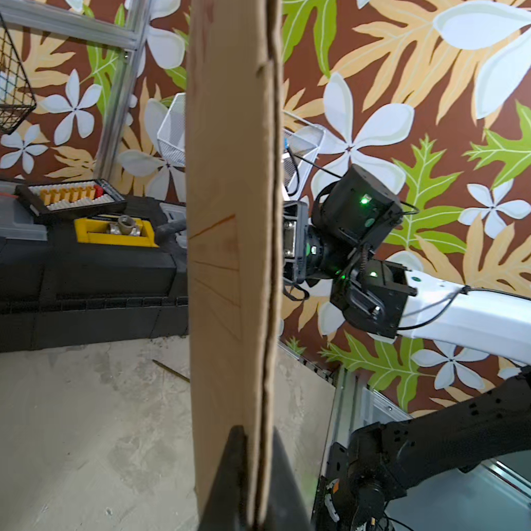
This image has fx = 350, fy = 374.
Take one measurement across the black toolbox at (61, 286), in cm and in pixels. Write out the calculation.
Actual size ≈ 18.8 cm
Edges: (55, 346), (68, 220)
Size in the image = √((68 − 55)² + (346 − 220)²) = 127 px
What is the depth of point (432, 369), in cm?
73.9
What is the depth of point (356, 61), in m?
0.604
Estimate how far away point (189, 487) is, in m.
0.481
